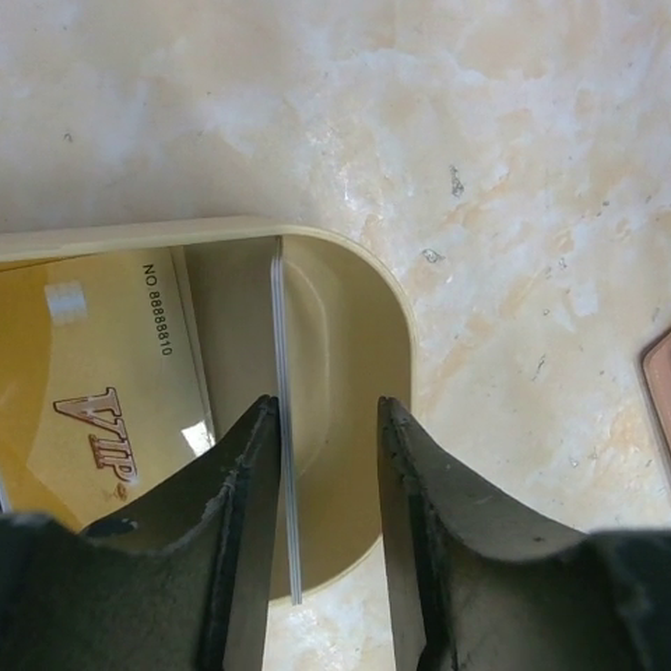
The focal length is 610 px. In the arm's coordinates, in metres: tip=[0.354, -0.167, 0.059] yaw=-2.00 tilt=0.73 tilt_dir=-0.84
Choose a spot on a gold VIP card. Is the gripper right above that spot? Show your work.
Gold VIP card: pixel (73, 343)
Going straight down, the gripper lands at: (289, 377)
Offset right in the image: about -0.058 m
Offset up in the image: about 0.016 m
Image right, in the arm's axes = (cos(yaw), sin(yaw)) = (cos(-2.00), sin(-2.00)) = (-0.416, -0.909)
Image up, in the arm's axes = (-sin(yaw), cos(yaw)) = (0.909, -0.416)
Move = offset right * image right + offset up * image up = -0.058 * (-0.416, -0.909) + 0.016 * (0.909, -0.416) = (0.039, 0.046) m
New position = tip + move = (0.354, -0.167) + (0.039, 0.046) = (0.393, -0.121) m
Distance to move = sqrt(0.039^2 + 0.046^2) = 0.060 m
Lined up (within 0.02 m)? 0.060 >= 0.02, so no
